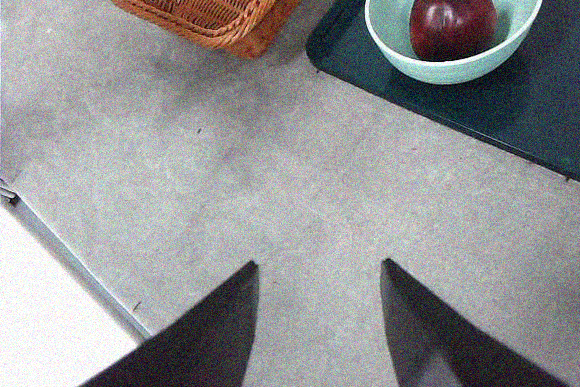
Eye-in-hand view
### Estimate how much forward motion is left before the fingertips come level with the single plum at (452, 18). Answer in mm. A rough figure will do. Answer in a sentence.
I'd say 217 mm.

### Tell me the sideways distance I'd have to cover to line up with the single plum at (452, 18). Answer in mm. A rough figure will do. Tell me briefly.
Estimate: 93 mm to the right.

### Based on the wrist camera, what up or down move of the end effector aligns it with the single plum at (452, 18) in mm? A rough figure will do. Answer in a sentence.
Nudge it 60 mm up.

